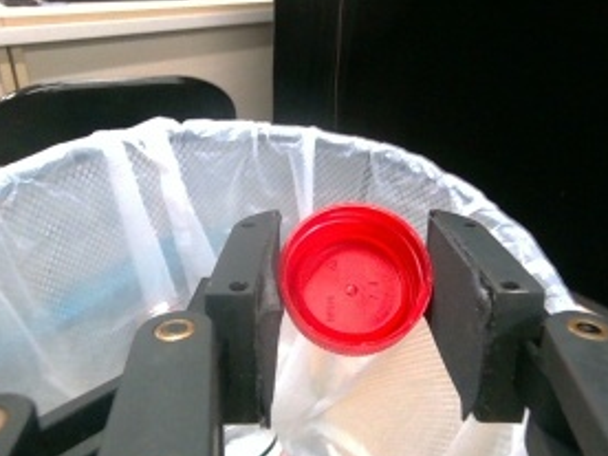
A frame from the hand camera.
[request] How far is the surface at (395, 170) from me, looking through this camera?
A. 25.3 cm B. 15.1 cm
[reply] A.
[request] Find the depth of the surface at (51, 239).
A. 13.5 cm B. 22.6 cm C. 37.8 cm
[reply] B.
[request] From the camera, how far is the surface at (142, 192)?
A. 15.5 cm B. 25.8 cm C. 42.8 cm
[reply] B.
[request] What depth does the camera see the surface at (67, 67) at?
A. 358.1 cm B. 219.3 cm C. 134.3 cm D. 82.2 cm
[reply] C.
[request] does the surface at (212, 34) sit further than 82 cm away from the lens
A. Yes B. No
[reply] A.
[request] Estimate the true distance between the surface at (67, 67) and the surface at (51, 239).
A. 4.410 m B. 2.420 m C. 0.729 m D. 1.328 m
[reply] D.
